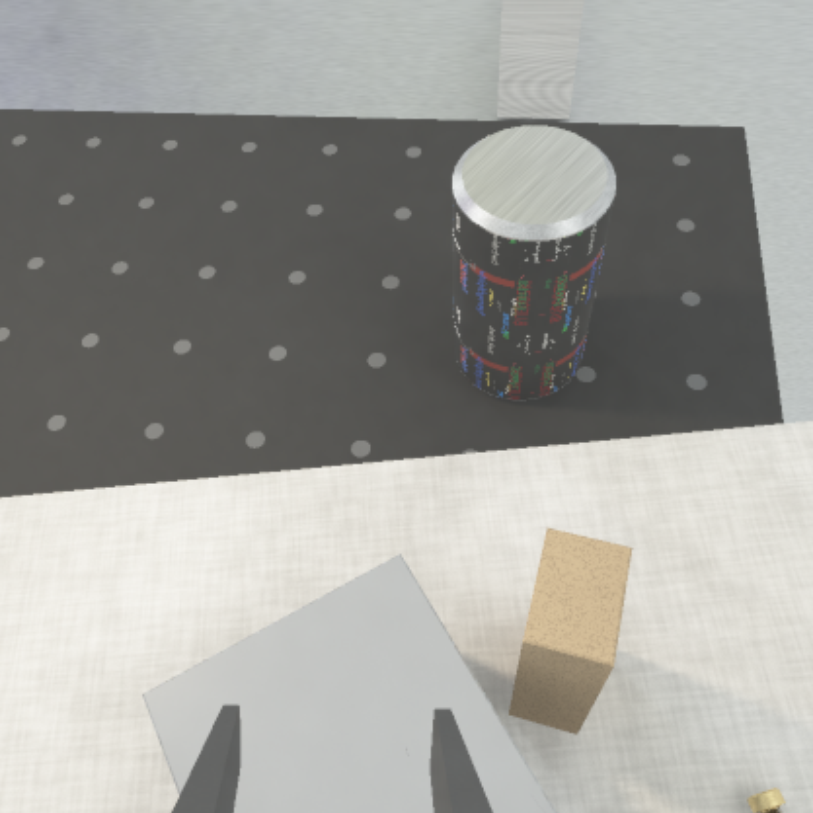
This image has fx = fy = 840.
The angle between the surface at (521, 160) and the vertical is 90 degrees.
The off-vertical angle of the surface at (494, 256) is 0 degrees.
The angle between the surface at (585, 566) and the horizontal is 0 degrees.
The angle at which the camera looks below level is 57 degrees.
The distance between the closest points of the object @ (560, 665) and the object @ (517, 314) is 4.4 inches.
